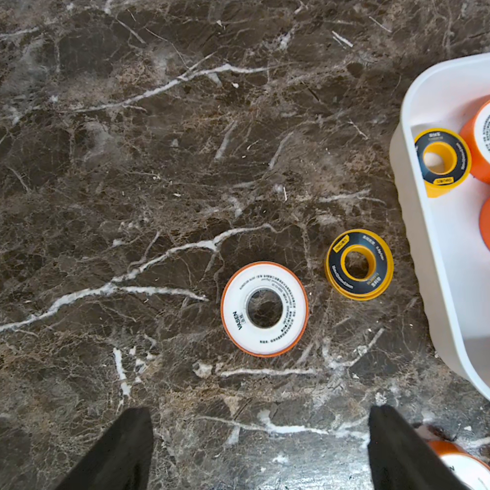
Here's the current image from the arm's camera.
Centering the tool tip on the yellow dark-faced spool at <358, 265> calls for a sideways translation of 9.1 cm to the right.
The straight-line distance between the gripper tips and the white-orange spool at <264, 308> is 19.8 cm.
The forward distance from the fingertips along the gripper's axis to the yellow dark-faced spool at <358, 265> is 19.2 cm.
